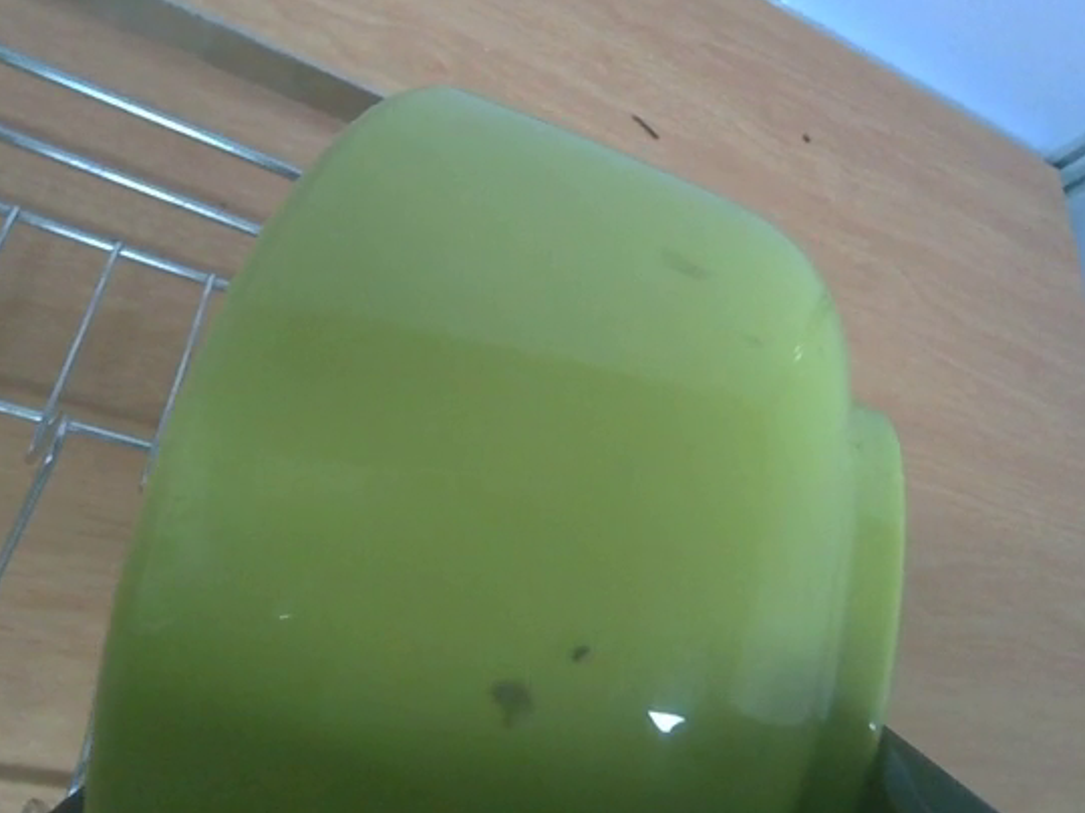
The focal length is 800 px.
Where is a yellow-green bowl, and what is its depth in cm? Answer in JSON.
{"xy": [494, 546], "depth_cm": 5.5}
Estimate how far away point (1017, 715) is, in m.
0.396
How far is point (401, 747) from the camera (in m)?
0.053
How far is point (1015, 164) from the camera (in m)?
0.587
